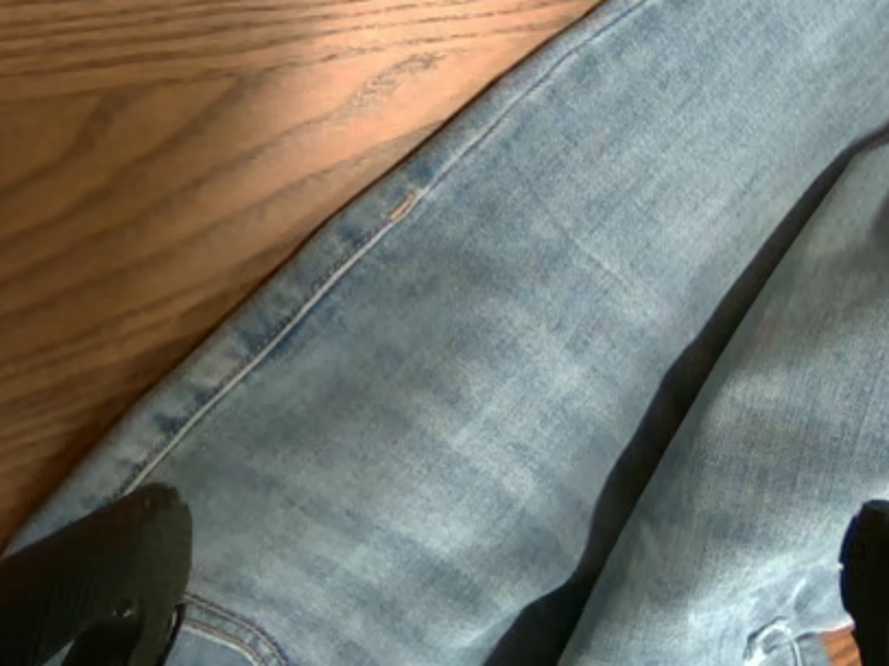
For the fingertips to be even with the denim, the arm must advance 15.0 centimeters.
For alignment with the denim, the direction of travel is right.
